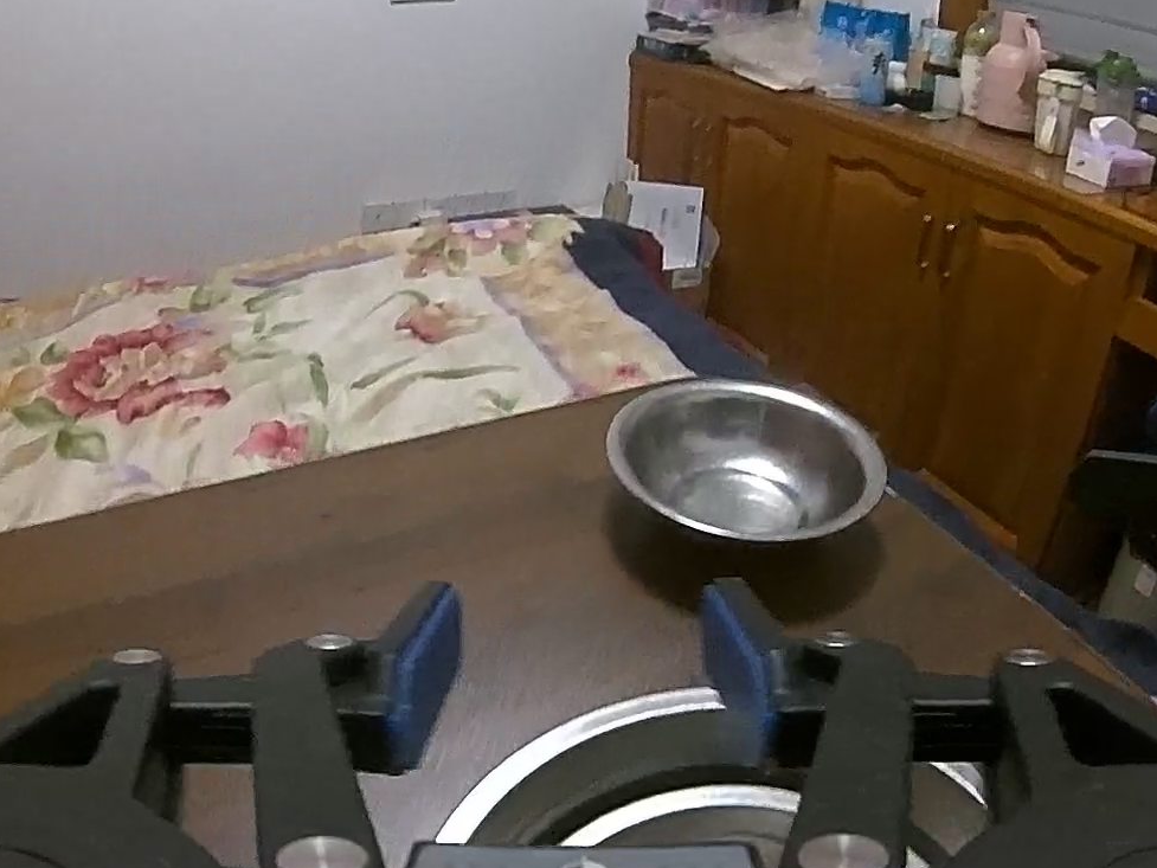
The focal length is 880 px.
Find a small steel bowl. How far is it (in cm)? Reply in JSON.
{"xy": [721, 455], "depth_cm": 46.8}
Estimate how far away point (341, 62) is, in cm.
201.4
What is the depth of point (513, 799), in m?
0.225
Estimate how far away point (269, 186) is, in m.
2.071
